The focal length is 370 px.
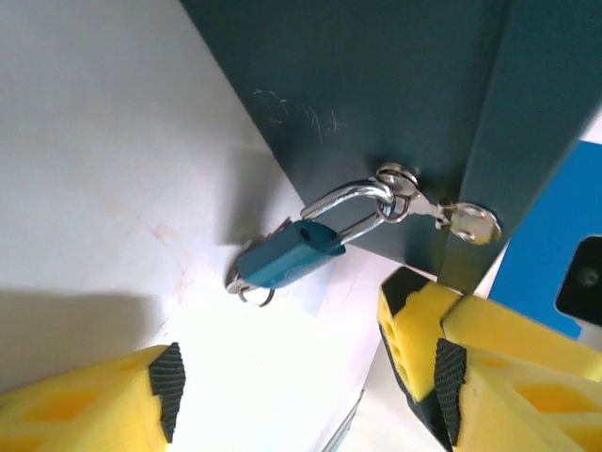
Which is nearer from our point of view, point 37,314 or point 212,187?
point 37,314

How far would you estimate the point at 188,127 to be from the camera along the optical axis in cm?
8.6

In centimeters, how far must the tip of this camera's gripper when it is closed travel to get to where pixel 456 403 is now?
3.5

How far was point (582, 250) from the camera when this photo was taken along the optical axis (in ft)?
0.598

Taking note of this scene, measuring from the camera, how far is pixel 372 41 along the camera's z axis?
0.209 feet

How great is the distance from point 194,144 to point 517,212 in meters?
0.078

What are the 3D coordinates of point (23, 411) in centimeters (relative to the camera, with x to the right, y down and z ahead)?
(-4.7, 3.2, 6.3)

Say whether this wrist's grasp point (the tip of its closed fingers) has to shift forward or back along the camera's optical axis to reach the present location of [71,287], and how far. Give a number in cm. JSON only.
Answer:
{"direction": "back", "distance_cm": 2.1}

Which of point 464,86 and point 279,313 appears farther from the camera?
point 279,313

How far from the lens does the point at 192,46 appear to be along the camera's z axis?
79 mm

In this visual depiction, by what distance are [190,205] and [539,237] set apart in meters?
0.607

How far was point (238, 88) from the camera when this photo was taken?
93mm

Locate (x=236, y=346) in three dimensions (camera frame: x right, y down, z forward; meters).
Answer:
(-0.026, 0.048, 0.147)

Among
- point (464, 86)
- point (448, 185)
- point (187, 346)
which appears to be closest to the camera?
point (464, 86)

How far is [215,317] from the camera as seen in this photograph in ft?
0.411

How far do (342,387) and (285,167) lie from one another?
0.370m

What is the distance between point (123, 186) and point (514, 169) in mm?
78

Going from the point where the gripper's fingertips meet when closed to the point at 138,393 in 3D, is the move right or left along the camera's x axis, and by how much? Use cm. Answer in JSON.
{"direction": "left", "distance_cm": 3.3}

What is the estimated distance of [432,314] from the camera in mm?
164

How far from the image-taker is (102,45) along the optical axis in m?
0.062

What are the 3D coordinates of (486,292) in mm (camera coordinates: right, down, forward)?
(292, 105, 580)

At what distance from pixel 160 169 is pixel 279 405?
190mm

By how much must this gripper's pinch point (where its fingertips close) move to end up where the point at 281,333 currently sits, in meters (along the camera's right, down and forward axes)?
(-0.012, 0.020, 0.093)

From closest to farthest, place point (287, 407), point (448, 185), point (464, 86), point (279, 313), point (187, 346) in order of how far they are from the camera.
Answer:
point (464, 86) → point (448, 185) → point (187, 346) → point (279, 313) → point (287, 407)

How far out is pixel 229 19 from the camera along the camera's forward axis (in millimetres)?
72

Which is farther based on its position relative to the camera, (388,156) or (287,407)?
(287,407)

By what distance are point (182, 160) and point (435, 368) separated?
8.2 cm
